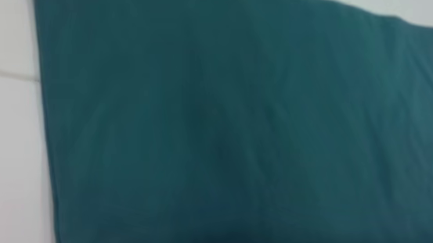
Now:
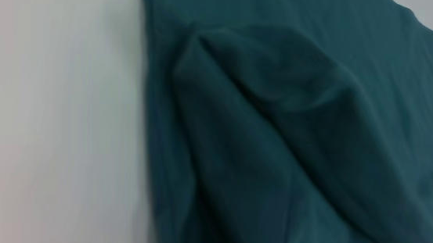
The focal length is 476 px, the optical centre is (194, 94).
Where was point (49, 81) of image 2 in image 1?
out of view
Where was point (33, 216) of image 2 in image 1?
out of view
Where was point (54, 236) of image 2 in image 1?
out of view
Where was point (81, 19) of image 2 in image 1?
out of view
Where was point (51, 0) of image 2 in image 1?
out of view
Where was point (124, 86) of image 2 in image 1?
out of view
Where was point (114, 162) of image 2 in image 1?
out of view
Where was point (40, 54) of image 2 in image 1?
out of view
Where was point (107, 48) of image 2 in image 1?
out of view
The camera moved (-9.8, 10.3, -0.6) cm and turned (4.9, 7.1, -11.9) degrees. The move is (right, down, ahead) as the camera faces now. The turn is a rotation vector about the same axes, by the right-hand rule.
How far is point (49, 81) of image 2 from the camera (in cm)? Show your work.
Same point in image 1: out of view, so can't triangulate
Depth ≈ 19.6 cm
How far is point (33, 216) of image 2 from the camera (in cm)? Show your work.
Same point in image 1: out of view, so can't triangulate
Depth ≈ 16.5 cm
